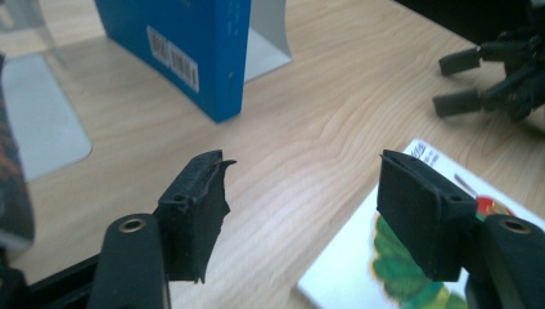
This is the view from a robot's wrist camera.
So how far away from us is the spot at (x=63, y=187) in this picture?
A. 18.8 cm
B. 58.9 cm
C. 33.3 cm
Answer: A
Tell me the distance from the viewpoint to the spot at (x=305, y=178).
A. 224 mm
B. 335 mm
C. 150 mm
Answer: A
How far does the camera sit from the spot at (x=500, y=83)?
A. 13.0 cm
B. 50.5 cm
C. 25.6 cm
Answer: C
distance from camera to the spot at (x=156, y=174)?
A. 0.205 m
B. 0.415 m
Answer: A
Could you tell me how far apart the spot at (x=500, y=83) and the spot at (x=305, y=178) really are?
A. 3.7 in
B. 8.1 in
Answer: B
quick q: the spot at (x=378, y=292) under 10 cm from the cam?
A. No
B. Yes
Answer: A
